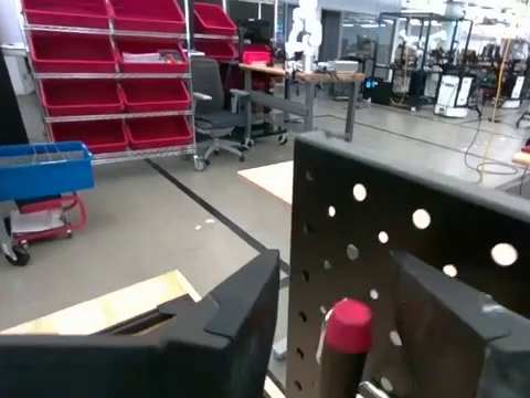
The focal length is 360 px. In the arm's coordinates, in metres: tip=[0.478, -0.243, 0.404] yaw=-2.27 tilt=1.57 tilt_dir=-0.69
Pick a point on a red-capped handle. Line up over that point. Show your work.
Red-capped handle: pixel (347, 331)
Spot straight below the gripper: (335, 301)
Offset right in the picture ≈ 0.003 m
Offset up in the picture ≈ -0.009 m
Picture right, in the arm's axes = (cos(yaw), sin(yaw)) = (cos(-2.27), sin(-2.27)) = (-0.644, -0.765)
Picture up, in the arm's axes = (-sin(yaw), cos(yaw)) = (0.765, -0.644)
Move = offset right × picture right + offset up × picture up = 0.003 × (-0.644, -0.765) + (-0.009) × (0.765, -0.644) = (-0.009, 0.004) m
New position = tip + move = (0.478, -0.243) + (-0.009, 0.004) = (0.469, -0.239) m
Length of the move = √((-0.009)² + 0.004²) = 0.010 m
Already lined up (within 0.02 m)? 0.010 < 0.02, so yes
